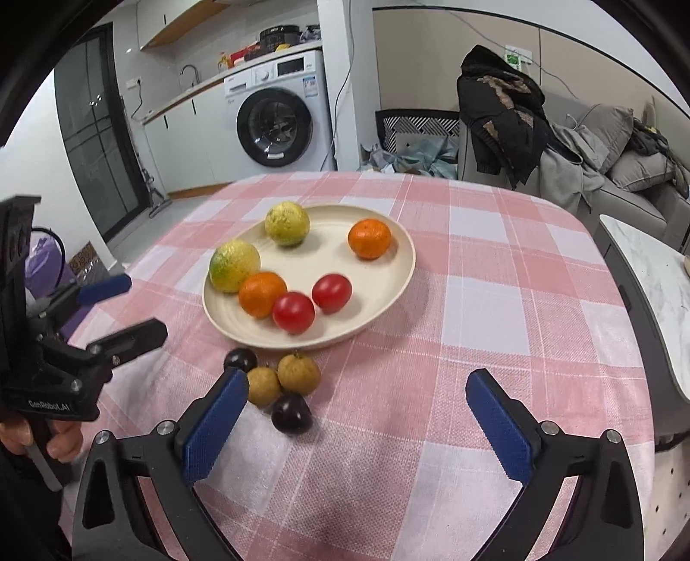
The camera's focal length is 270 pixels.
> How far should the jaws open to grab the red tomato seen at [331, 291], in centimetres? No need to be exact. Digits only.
3
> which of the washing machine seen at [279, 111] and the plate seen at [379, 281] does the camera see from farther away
washing machine
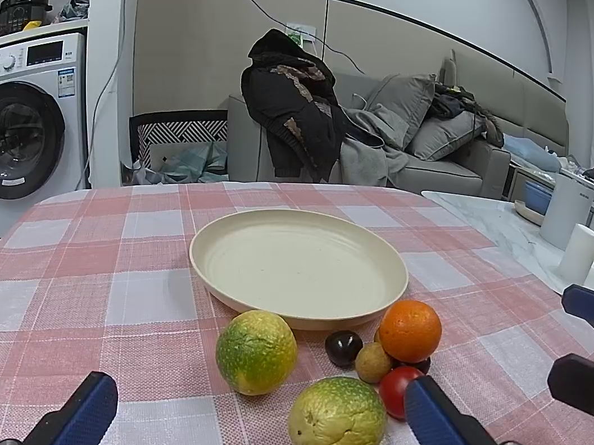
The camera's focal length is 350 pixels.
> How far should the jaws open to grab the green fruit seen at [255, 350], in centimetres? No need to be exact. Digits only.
5
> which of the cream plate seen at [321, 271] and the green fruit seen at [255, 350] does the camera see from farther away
cream plate
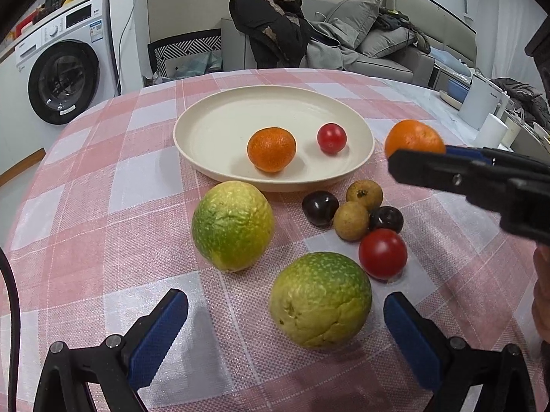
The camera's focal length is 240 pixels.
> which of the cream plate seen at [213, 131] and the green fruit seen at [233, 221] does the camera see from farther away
cream plate
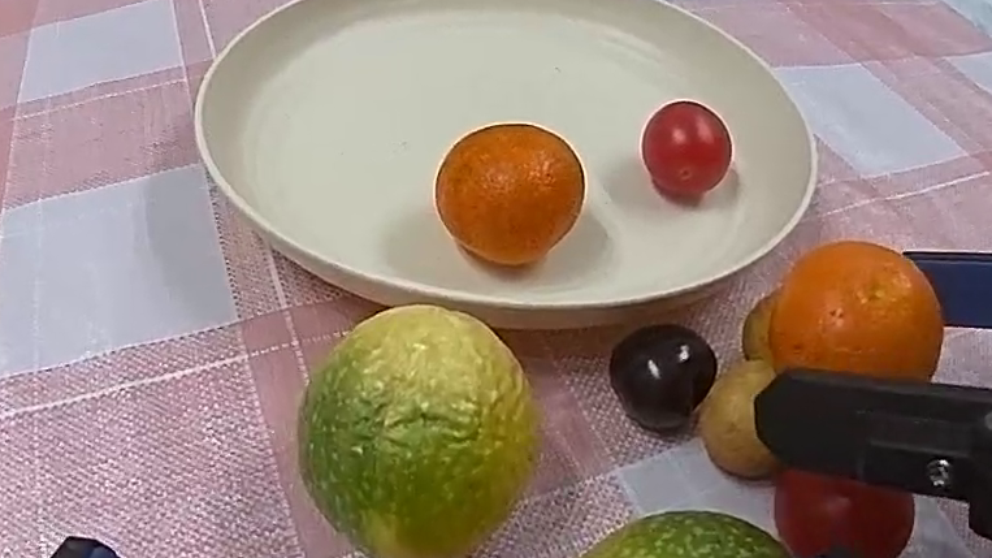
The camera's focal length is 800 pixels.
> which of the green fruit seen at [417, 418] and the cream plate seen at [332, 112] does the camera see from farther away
cream plate
